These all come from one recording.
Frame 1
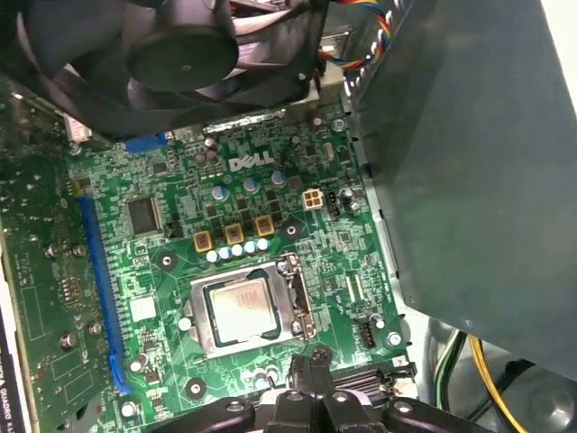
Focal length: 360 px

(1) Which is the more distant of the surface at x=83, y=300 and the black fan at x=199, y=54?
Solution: The surface at x=83, y=300.
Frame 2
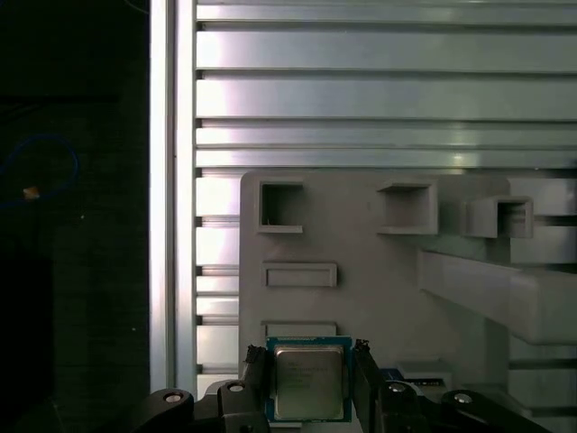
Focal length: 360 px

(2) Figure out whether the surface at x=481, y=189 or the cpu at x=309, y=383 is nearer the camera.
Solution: The cpu at x=309, y=383.
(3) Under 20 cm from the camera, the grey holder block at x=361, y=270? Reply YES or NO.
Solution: NO.
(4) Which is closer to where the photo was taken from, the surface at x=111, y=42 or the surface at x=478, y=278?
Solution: The surface at x=478, y=278.
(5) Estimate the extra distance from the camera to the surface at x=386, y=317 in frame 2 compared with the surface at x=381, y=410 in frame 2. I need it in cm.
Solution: About 18.5 cm.
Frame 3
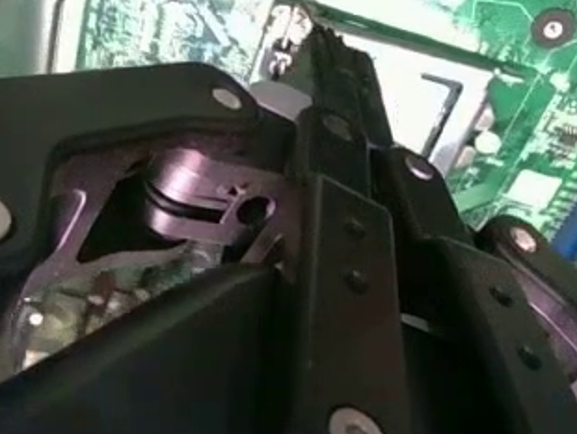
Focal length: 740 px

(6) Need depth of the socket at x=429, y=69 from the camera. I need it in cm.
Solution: About 20.3 cm.
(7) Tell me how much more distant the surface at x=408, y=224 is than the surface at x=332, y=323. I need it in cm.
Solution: About 3.5 cm.
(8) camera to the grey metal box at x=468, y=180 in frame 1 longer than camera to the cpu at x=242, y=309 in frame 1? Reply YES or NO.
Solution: NO.
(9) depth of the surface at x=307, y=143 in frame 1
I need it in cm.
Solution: About 21.9 cm.
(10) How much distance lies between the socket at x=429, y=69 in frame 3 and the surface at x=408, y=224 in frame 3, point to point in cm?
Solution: About 10.2 cm.
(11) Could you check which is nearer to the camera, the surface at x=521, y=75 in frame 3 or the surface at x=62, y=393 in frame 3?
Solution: The surface at x=62, y=393 in frame 3.
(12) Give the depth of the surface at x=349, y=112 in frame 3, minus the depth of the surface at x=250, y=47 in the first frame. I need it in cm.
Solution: -2.8 cm.
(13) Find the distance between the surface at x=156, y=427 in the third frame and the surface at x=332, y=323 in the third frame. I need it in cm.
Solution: About 2.1 cm.
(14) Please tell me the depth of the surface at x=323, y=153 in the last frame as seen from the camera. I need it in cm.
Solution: About 11.2 cm.
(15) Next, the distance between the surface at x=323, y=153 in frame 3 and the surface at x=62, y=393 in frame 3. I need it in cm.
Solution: About 5.9 cm.
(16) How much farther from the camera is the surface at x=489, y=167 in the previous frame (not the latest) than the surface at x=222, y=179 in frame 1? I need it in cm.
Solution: 7.7 cm.
